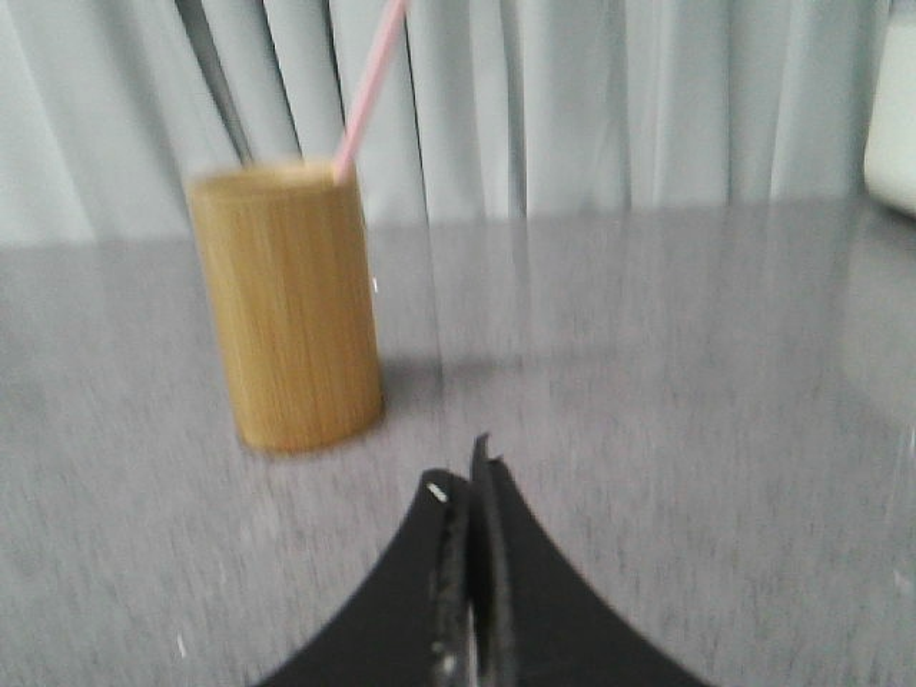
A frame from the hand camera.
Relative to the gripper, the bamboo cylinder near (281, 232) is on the left.
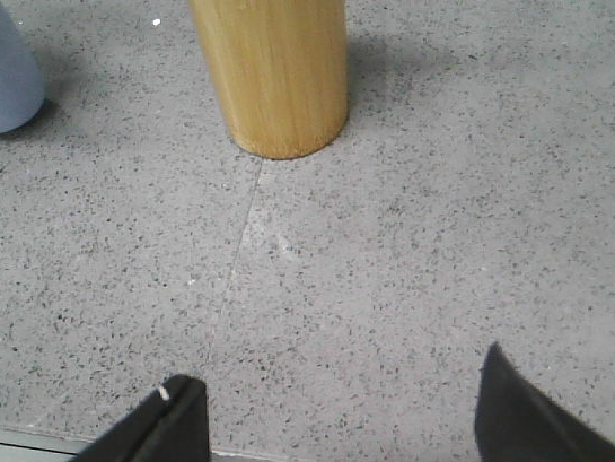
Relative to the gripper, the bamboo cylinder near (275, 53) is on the left.
